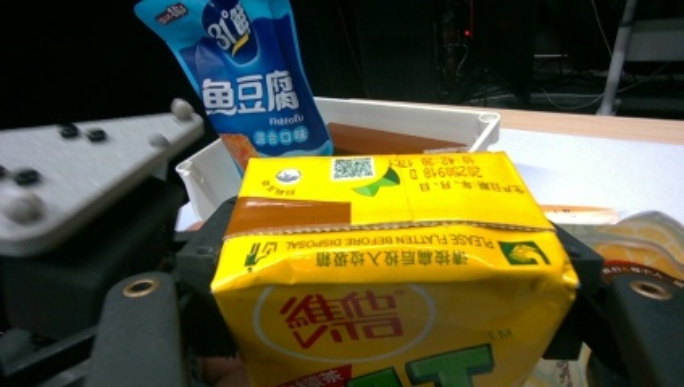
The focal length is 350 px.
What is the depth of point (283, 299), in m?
0.064
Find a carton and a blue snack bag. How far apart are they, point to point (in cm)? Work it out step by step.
Carton: at (396, 282), depth ≈ 6.1 cm
Blue snack bag: at (229, 37), depth ≈ 32.8 cm
Difference across the image ≈ 19.8 cm
Depth difference = 32.8 − 6.1 = 26.7 cm
Distance = √(difference across the image² + depth difference²) = √(19.8² + 26.7²) = 33.2 cm
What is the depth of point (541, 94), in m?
1.743
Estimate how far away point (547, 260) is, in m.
0.062
